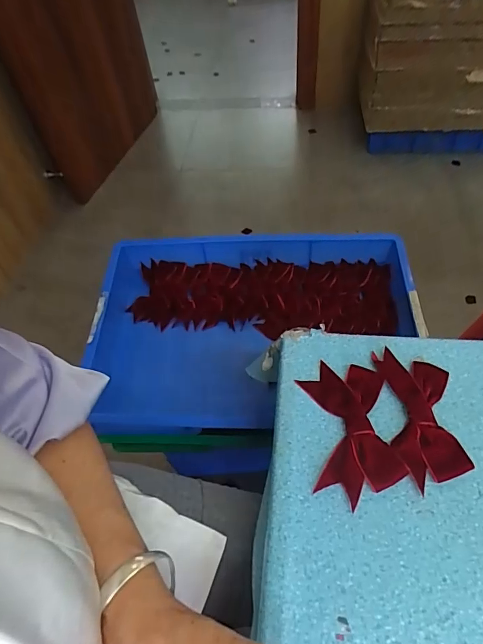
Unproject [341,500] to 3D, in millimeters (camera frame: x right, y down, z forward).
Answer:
(91, 162, 368)

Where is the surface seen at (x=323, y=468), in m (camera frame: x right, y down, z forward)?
(0.078, 0.139, 0.385)

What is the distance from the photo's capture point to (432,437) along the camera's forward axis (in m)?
0.384

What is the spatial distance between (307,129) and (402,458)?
1968 mm

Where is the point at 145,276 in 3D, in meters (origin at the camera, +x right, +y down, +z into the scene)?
(-0.197, -0.094, 0.854)

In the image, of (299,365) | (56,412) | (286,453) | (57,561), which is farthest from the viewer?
(299,365)

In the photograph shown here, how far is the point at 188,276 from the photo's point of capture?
816mm

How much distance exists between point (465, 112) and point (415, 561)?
1.796m

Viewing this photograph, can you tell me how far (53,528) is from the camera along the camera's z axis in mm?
226

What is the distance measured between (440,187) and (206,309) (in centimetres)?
152.9

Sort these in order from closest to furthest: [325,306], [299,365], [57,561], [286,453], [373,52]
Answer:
[57,561]
[286,453]
[299,365]
[325,306]
[373,52]

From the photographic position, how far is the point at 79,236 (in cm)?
167.8

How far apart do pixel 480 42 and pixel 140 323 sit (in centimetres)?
150.7

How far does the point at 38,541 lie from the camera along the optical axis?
21.5 centimetres

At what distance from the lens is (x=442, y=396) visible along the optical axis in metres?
0.414

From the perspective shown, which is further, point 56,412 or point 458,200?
point 458,200

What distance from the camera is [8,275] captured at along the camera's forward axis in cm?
165.5

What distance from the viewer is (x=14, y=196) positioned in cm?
168.1

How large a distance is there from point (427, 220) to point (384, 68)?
2.320ft

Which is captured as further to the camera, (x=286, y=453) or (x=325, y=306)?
(x=325, y=306)

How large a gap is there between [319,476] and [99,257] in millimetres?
1482

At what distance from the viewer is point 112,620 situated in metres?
0.239
